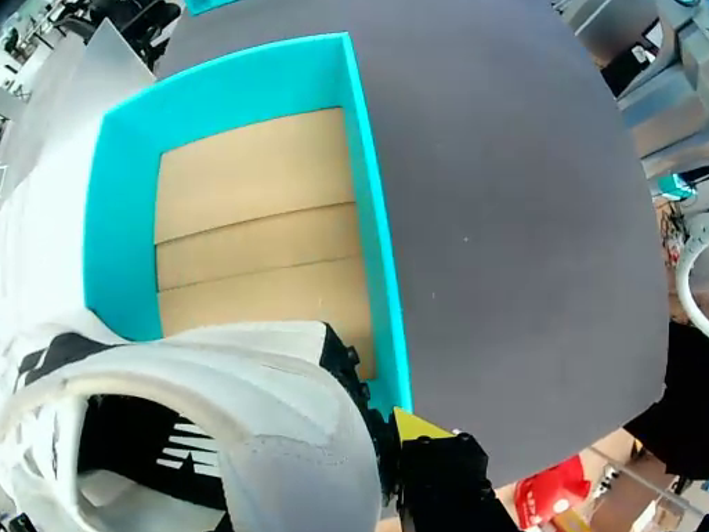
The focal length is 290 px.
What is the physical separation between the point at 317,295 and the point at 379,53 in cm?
39.0

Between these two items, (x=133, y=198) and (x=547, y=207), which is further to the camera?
(x=547, y=207)

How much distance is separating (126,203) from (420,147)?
0.38m

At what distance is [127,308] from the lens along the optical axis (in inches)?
10.42

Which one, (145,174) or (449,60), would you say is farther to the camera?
(449,60)

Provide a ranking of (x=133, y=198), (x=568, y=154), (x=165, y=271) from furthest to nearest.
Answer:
1. (x=568, y=154)
2. (x=165, y=271)
3. (x=133, y=198)

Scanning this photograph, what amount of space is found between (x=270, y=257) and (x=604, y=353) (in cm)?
53.7

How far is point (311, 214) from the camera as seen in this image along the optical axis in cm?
34.2

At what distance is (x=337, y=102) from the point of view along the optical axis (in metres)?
0.35

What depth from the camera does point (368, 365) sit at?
1.074 feet

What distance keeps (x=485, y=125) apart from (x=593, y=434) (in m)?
0.56

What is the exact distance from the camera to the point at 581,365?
336 mm

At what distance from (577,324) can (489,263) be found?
0.18m

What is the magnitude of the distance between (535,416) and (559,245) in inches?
10.16

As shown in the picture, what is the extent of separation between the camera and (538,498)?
86.0 centimetres

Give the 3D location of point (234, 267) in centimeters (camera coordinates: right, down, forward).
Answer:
(-14.6, -0.1, 33.4)

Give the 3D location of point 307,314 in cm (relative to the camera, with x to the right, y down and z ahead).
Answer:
(-5.4, 5.5, 33.1)

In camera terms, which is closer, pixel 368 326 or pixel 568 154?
pixel 368 326

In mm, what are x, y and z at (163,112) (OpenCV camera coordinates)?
(-235, -196, 267)

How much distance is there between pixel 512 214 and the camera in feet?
1.17

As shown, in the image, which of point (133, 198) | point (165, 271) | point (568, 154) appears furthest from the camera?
point (568, 154)

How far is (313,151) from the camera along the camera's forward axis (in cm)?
35.0

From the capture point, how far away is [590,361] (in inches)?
13.27
